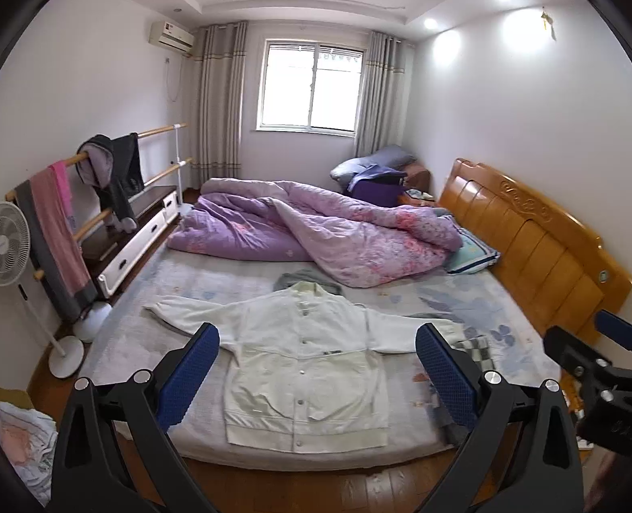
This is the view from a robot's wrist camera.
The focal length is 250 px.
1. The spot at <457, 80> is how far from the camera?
It's 1257 mm away.
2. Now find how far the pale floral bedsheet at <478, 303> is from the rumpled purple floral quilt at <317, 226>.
That's roughly 732 mm.
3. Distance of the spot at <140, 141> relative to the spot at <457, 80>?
They're about 2501 mm apart.
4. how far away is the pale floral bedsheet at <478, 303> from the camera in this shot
The pale floral bedsheet at <478, 303> sits about 816 mm away.
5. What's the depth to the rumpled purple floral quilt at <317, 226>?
I'd say 980 mm.
